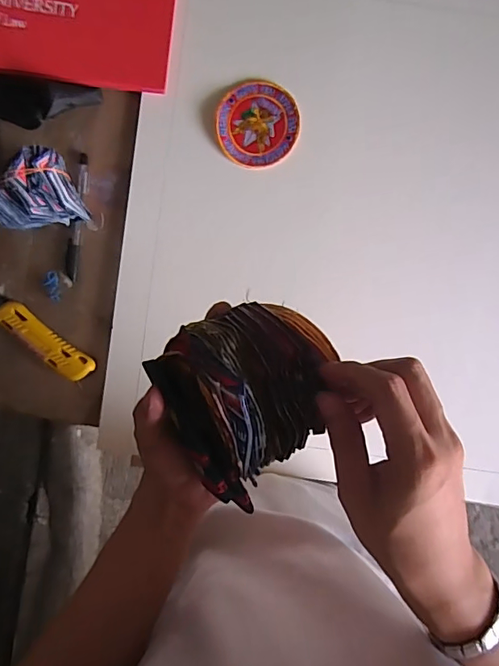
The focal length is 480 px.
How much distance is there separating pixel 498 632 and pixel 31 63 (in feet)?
2.08

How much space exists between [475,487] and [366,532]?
1.208ft

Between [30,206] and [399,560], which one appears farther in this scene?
[30,206]

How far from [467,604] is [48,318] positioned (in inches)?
19.33

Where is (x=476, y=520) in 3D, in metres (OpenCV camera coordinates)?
(0.640, 0.528, 1.357)

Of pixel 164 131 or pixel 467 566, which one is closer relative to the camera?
pixel 467 566

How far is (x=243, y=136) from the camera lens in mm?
535

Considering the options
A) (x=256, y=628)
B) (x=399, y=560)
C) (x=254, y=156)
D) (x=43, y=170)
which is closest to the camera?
(x=399, y=560)

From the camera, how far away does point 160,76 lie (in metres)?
0.52

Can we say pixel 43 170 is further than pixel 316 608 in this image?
Yes

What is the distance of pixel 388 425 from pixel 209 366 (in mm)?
106

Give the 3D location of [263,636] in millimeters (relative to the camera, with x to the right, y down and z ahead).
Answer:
(8, 185, 294)

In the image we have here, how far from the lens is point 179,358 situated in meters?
0.30

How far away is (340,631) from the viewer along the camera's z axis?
0.29 meters

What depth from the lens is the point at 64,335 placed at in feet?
1.83

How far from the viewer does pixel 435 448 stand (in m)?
0.25

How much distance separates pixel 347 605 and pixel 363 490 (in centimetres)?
9.8

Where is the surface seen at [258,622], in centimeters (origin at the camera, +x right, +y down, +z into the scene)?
(0.6, 18.4, 30.6)

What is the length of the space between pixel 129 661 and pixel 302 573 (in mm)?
133

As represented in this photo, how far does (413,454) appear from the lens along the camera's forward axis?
0.25 m

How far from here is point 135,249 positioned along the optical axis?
551mm

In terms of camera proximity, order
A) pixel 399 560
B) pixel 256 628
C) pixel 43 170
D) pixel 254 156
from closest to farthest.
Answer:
pixel 399 560 < pixel 256 628 < pixel 43 170 < pixel 254 156

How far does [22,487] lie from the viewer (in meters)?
1.39
